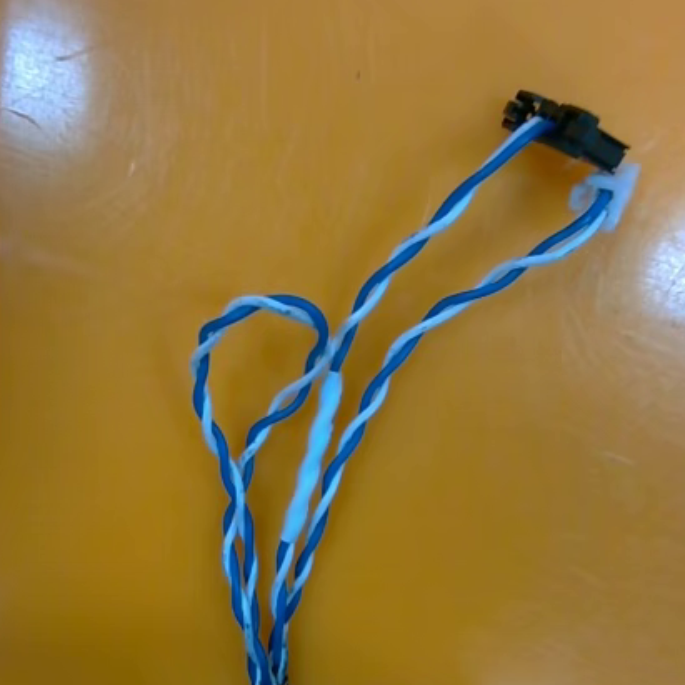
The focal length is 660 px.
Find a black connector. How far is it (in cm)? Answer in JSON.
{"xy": [562, 124], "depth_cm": 7.1}
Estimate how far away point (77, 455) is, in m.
0.091
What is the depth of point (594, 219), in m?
0.074
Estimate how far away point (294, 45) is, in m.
0.078
